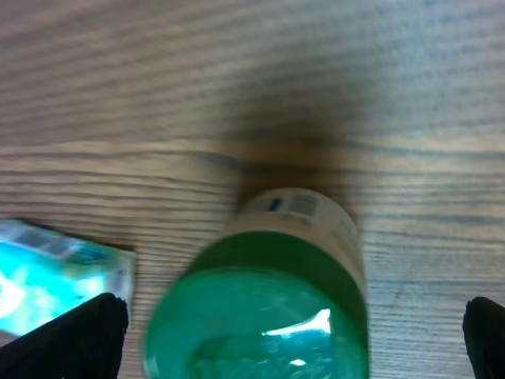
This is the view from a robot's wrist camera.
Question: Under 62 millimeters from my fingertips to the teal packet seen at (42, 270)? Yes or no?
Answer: No

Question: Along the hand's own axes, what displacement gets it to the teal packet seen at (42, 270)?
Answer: Shift 126 millimeters to the left, 33 millimeters down and 60 millimeters forward.

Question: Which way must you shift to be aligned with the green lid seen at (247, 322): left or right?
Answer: It's left for the green lid seen at (247, 322).

